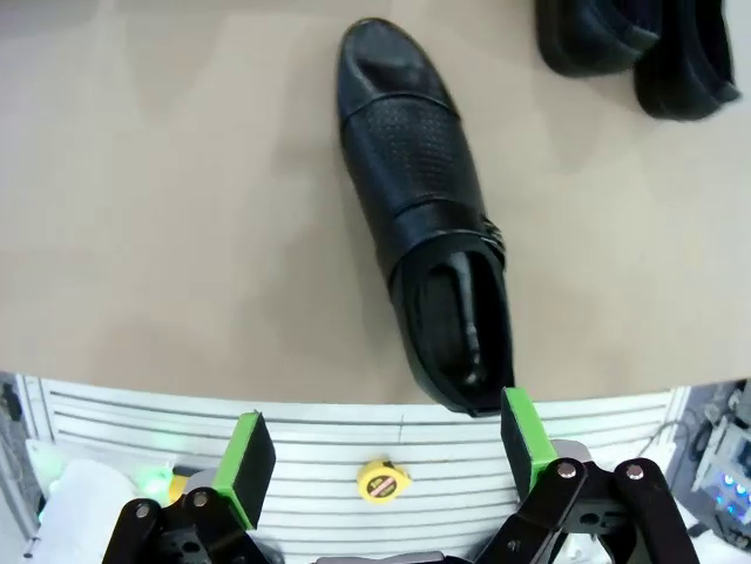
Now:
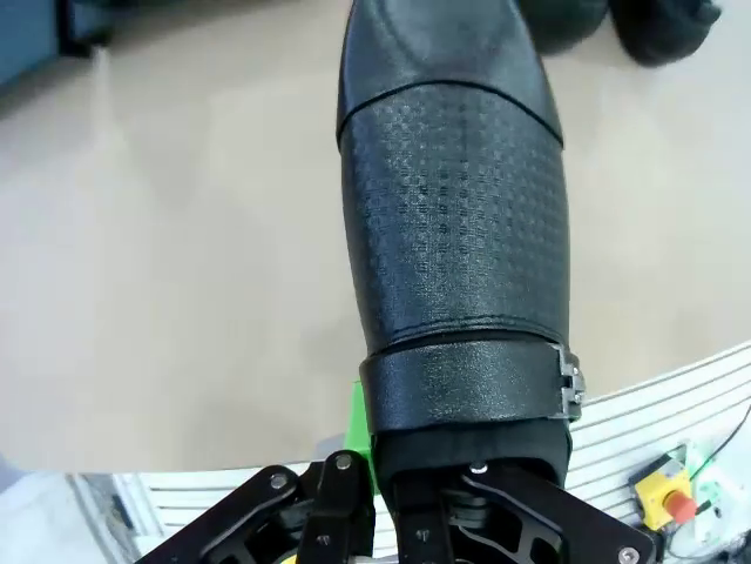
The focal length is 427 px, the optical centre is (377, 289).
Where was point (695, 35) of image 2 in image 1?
[708, 107]
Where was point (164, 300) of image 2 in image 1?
[117, 202]
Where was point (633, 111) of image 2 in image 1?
[625, 153]
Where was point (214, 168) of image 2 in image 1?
[207, 79]
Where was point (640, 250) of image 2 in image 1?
[590, 280]
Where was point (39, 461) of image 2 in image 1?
out of view
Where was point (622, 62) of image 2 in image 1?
[635, 107]
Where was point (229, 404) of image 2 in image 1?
[157, 325]
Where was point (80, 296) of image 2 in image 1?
[29, 178]
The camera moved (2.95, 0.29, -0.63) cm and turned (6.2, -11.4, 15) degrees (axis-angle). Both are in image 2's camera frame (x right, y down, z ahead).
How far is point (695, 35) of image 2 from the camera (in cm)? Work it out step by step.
Match in image 1: (708, 107)
Lens distortion: too large to triangulate
Depth by eye ≈ 22.4 cm
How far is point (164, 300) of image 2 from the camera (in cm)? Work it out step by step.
Match in image 1: (117, 202)
Lens distortion: too large to triangulate
Depth by eye ≈ 31.6 cm
